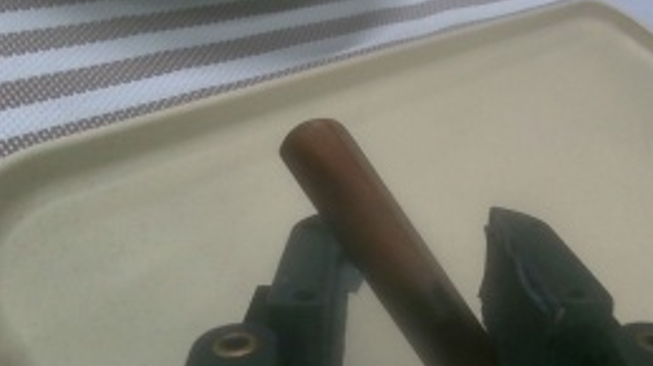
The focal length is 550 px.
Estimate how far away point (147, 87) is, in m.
0.183
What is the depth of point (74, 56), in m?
0.181
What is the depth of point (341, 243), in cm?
9.1
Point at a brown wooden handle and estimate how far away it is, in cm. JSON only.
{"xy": [361, 213], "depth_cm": 8.8}
